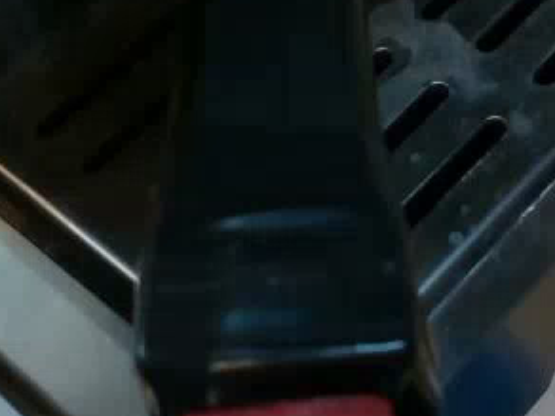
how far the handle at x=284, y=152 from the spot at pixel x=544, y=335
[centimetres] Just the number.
14.7
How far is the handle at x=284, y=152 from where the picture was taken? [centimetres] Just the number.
11.4
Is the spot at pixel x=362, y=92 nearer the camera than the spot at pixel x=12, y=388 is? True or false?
true
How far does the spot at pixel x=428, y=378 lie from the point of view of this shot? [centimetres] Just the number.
10.6
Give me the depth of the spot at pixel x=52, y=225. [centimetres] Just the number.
25.1
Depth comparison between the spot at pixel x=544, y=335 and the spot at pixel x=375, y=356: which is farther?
spot at pixel x=544, y=335
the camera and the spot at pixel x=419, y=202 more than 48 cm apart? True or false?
false
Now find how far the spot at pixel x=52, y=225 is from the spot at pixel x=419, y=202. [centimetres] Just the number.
8.0
